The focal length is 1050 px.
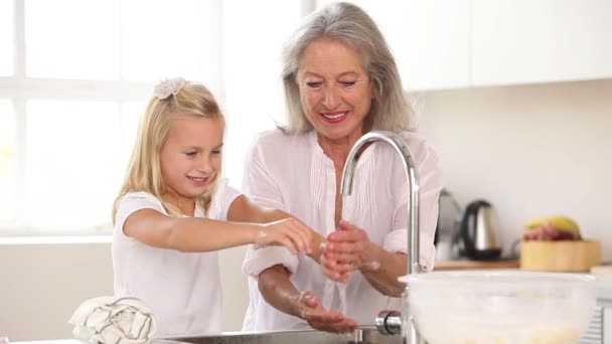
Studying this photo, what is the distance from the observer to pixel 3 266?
3.36 meters

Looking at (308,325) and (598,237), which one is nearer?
(308,325)

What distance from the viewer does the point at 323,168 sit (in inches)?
84.2

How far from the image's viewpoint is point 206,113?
2.06 meters

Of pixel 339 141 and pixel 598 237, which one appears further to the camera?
pixel 598 237

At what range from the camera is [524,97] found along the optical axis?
3.81m

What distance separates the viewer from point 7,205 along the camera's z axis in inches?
143

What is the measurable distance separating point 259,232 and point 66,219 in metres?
2.14

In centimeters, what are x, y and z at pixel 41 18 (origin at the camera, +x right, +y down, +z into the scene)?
(-92, -54, 368)

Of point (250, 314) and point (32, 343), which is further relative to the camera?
point (250, 314)

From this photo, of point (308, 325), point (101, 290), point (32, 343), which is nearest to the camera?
point (32, 343)

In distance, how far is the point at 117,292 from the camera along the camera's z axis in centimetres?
205

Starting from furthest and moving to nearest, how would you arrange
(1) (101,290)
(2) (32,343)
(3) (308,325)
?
(1) (101,290)
(3) (308,325)
(2) (32,343)

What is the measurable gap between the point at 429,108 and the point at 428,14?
1.96ft

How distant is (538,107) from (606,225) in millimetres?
491

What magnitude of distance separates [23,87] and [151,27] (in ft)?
1.70

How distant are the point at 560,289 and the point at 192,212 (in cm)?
98

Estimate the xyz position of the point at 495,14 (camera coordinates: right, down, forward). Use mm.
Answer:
(626, -520, 3469)

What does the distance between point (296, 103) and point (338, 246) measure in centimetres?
50

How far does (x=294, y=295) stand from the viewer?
1921mm

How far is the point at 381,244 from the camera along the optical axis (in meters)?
2.11

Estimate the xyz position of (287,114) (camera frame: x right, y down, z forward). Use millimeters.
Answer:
(-39, -122, 2209)

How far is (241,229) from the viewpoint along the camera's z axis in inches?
70.0
